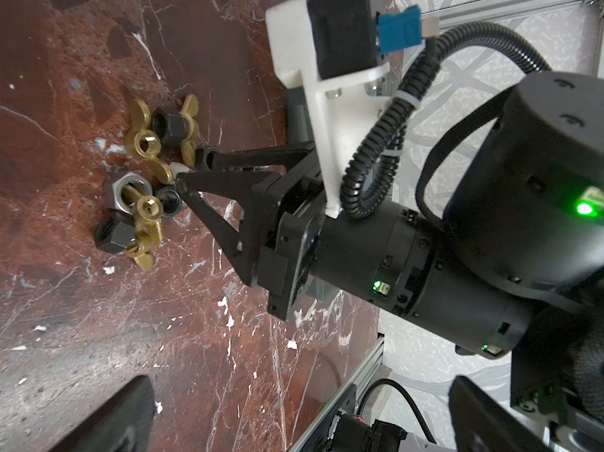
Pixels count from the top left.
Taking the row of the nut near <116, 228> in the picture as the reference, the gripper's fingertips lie below it.
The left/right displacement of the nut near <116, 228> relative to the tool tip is 0.11 meters to the left.
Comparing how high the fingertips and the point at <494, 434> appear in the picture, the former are higher.
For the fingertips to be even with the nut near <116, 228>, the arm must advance 0.09 meters.
